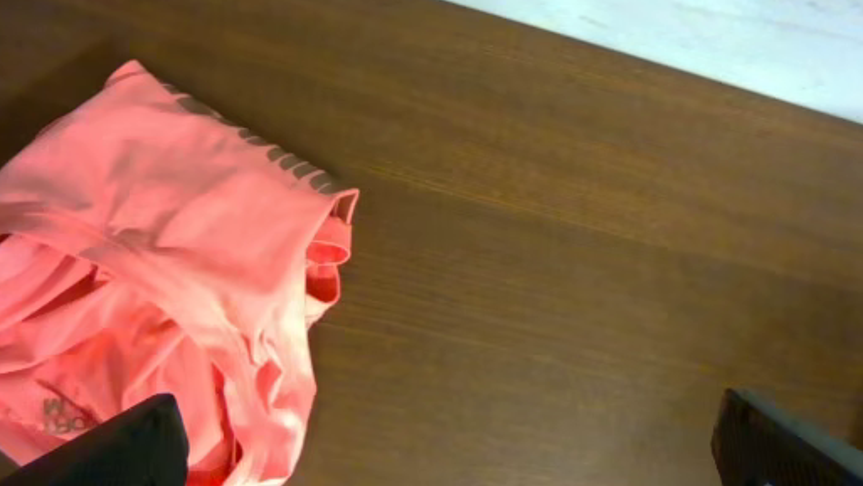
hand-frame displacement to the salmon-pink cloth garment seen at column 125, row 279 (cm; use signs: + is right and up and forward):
(-17.0, -7.5, 16.9)
